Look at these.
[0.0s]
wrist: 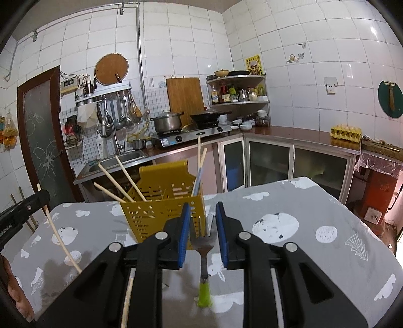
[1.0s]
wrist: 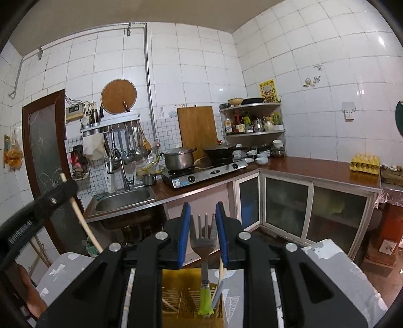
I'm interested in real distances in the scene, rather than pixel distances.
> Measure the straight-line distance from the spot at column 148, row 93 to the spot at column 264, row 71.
Straight line: 1.42 m.
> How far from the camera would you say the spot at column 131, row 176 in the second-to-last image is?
Close to 1.08 m.
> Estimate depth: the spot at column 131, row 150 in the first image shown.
Roughly 1.39 m from the viewpoint.
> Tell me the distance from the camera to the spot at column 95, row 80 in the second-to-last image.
It's roughly 1.08 m from the lens.
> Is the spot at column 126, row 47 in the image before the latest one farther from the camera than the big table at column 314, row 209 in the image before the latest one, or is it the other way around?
The spot at column 126, row 47 in the image before the latest one sits farther back.
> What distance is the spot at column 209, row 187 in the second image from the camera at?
That's 1.13 m.
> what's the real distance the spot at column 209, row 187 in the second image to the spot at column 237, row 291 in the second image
Looks like 0.86 m.
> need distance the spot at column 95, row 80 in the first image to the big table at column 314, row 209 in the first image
Estimated: 1.81 m.
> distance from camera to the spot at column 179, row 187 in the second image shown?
Somewhere near 1.09 m.
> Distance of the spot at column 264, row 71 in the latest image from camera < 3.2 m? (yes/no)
Yes.
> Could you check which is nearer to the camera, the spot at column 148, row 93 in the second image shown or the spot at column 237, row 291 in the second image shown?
The spot at column 237, row 291 in the second image shown is closer.
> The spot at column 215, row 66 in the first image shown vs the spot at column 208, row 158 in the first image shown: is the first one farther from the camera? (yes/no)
Yes.
